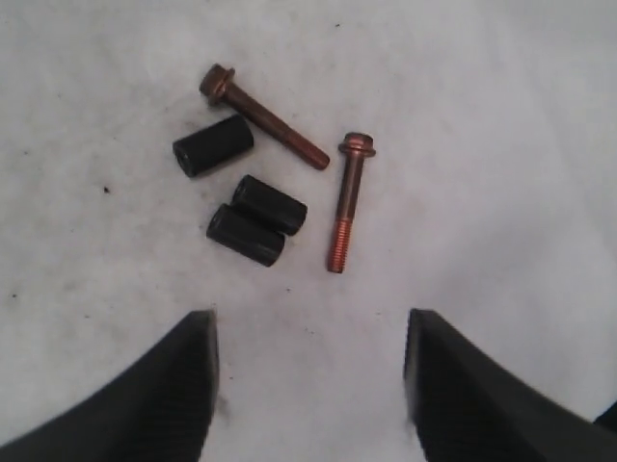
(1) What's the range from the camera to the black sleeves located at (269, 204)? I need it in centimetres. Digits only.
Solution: 23
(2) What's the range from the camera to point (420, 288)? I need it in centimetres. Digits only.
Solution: 28
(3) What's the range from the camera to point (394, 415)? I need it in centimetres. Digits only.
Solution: 27
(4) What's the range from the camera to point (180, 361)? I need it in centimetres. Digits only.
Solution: 9
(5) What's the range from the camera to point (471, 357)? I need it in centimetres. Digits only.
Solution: 9
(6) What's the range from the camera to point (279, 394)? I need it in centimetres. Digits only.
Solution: 24
